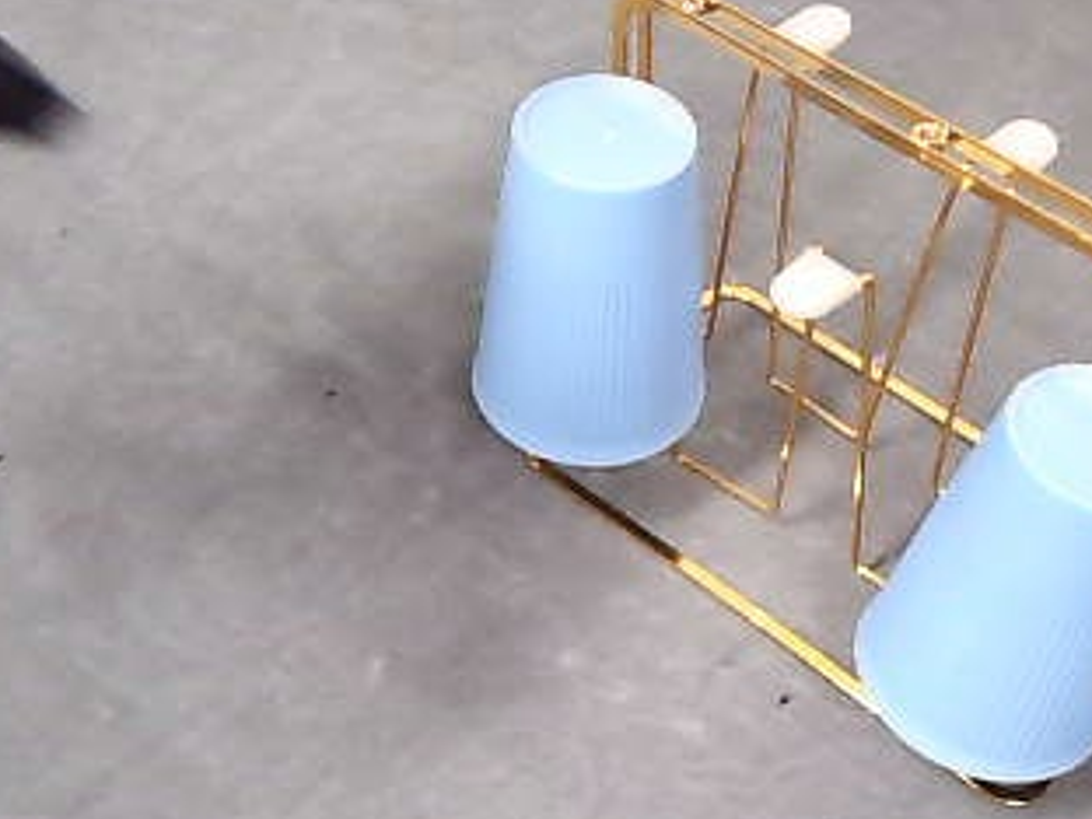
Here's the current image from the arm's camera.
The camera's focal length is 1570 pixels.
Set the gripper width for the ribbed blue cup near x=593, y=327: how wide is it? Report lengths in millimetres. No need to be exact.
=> 64 mm
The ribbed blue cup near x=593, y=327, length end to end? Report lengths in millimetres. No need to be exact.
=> 121 mm
